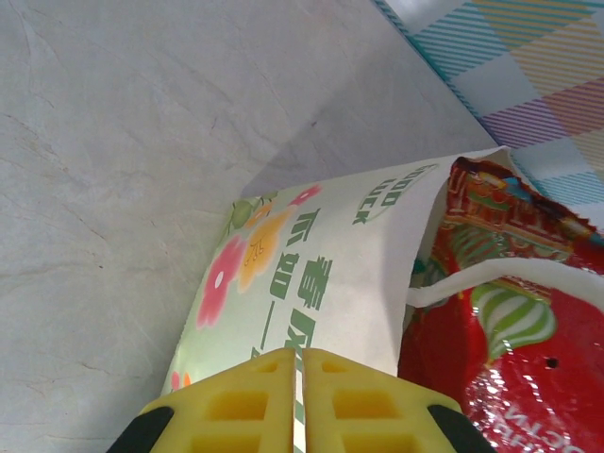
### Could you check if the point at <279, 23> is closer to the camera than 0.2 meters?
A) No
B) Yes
A) No

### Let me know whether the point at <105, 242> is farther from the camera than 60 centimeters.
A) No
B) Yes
A) No

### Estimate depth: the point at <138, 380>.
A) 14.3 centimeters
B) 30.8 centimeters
B) 30.8 centimeters

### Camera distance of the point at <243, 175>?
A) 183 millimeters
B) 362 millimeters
B) 362 millimeters

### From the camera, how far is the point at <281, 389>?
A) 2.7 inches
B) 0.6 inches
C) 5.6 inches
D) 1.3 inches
A) 2.7 inches

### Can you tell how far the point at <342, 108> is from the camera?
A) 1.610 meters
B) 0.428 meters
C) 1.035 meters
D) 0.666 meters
B) 0.428 meters

